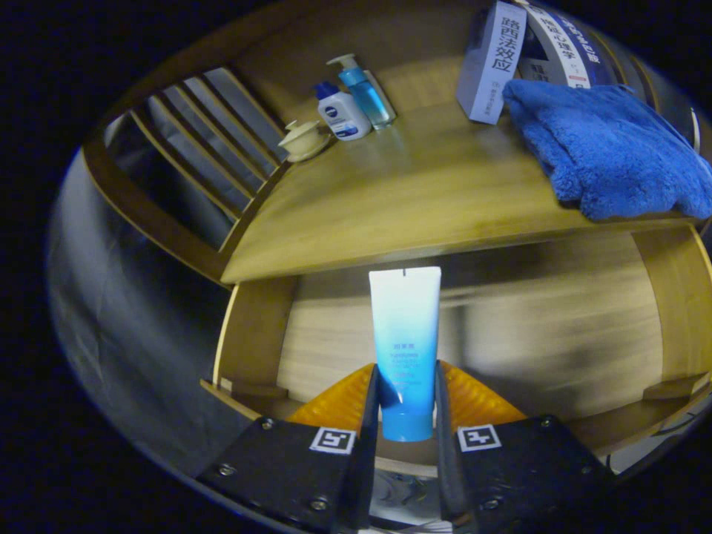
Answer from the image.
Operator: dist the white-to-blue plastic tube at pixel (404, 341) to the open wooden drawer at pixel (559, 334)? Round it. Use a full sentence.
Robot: Taking depth into account, the white-to-blue plastic tube at pixel (404, 341) and the open wooden drawer at pixel (559, 334) are 18 cm apart.
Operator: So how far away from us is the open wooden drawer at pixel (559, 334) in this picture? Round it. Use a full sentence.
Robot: The estimated depth of the open wooden drawer at pixel (559, 334) from the camera is 17 cm.
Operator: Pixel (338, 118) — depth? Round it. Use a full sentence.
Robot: From where the picture was taken, pixel (338, 118) is about 31 cm away.
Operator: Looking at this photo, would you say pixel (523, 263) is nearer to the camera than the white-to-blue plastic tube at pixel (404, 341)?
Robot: no
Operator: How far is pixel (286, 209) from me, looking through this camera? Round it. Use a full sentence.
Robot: Seen from the camera, pixel (286, 209) lies at a depth of 30 cm.
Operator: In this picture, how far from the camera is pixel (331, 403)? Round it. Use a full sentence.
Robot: Relative to the camera, pixel (331, 403) sits at a depth of 10 cm.
